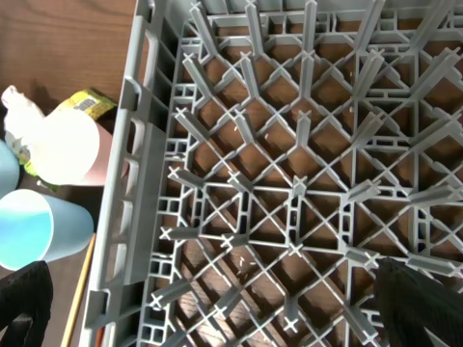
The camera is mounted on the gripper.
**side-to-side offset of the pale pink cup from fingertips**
left by 14.2 centimeters

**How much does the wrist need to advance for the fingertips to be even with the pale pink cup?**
21.6 centimeters

